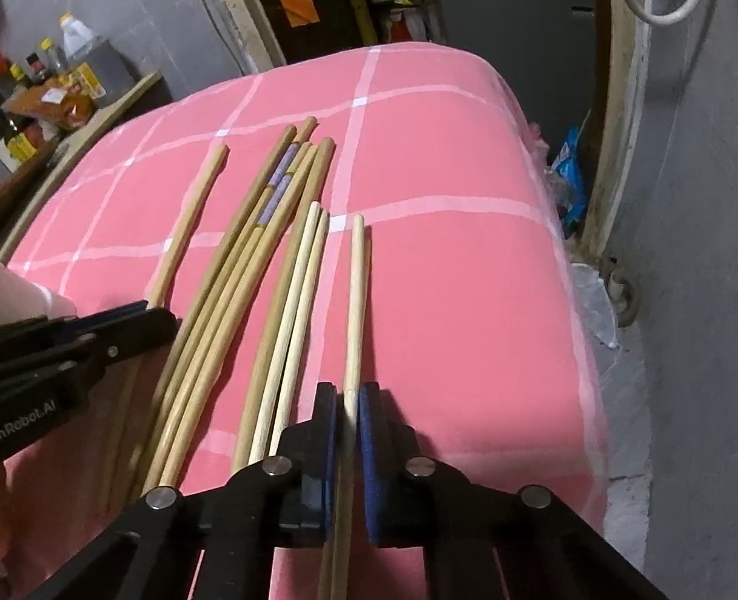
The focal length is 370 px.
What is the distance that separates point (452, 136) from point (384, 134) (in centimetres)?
3.8

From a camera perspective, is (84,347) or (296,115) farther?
(296,115)

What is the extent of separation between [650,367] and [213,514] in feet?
3.23

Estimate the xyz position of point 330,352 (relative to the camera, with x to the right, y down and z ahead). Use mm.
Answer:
(-14, 20, 139)

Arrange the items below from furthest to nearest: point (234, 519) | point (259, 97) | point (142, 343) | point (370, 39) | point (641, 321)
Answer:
point (370, 39) → point (641, 321) → point (259, 97) → point (142, 343) → point (234, 519)

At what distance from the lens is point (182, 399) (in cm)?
13.8

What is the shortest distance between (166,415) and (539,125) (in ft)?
3.94

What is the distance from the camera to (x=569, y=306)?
0.13 meters

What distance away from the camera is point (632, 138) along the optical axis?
1.923 feet

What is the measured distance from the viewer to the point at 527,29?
73.1 centimetres

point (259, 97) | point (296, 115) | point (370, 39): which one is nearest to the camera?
point (296, 115)

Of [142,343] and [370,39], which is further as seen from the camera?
[370,39]

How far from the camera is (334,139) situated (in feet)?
0.67

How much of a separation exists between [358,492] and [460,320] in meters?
0.07

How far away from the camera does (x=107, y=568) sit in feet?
0.14

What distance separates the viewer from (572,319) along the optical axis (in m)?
0.13

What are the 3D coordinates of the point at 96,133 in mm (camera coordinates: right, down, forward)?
(-481, -300, 483)

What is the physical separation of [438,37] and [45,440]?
5.194 feet

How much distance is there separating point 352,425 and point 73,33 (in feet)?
2.91

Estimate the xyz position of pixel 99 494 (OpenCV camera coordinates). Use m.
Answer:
(-0.124, 0.093, 0.123)

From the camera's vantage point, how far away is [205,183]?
21.6 centimetres

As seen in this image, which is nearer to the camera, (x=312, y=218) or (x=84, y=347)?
(x=84, y=347)

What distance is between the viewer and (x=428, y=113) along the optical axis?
0.20 m
